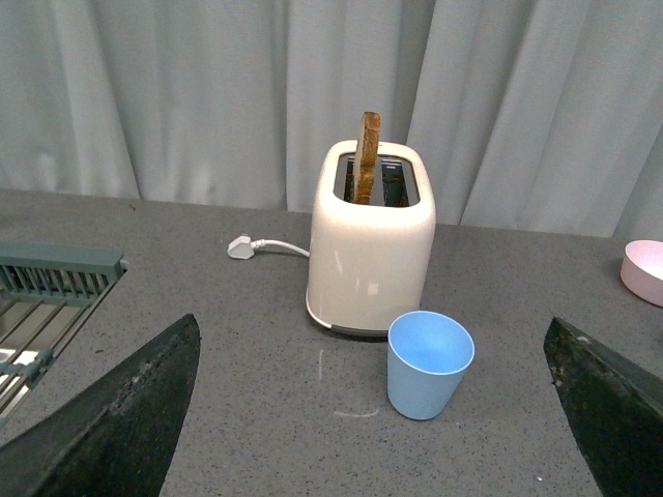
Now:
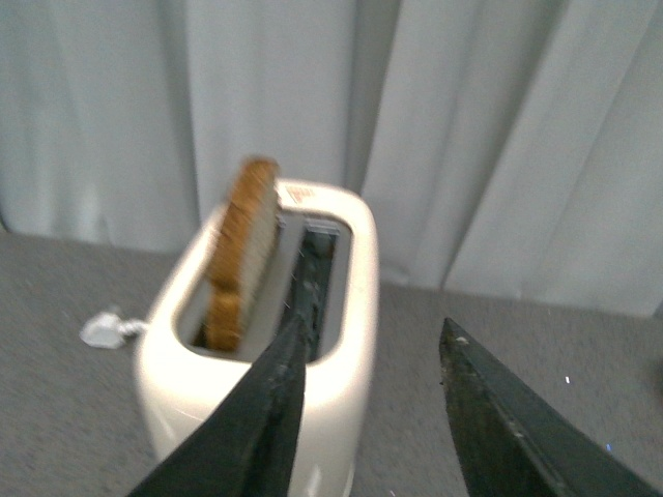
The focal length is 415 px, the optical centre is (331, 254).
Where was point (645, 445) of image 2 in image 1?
[601, 300]
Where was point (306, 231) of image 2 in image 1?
[382, 165]
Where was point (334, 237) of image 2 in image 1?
[399, 166]
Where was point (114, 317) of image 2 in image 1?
[247, 237]
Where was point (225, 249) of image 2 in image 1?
[368, 148]
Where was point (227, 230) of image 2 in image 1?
[368, 138]
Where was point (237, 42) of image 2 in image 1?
[325, 55]
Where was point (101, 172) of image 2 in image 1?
[220, 148]
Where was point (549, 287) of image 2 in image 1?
[536, 217]
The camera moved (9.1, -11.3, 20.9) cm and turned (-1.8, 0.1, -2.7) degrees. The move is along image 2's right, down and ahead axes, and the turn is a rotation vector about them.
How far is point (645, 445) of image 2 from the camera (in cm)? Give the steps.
In image 1: (601, 300)
Lens distortion: small
Without the rotation = (601, 300) rotated by (1.8, -0.1, 2.7) degrees = (597, 299)
Shift in y = 299 - 445 = -146 px
Pixels from centre = 299 - 254 = 45 px
Depth = (focal length * move down - pixels from centre * move ahead) / shift = (415 * (-11.3) - 45 * 20.9) / (-146) = (-4689.5 - 940.5) / (-146) = -5630 / (-146) = 38.6 cm
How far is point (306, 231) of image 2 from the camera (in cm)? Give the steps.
In image 1: (382, 165)
Lens distortion: small
Without the rotation = (382, 165) rotated by (1.8, -0.1, 2.7) degrees = (386, 154)
Shift in x = 386 - 306 = 80 px
Pixels from centre = 386 - 331 = 55 px
Depth = (focal length * move right - pixels from centre * move ahead) / shift = (415 * 9.1 - 55 * 20.9) / 80 = (3776.5 - 1149.5) / 80 = 2627 / 80 = 32.8 cm
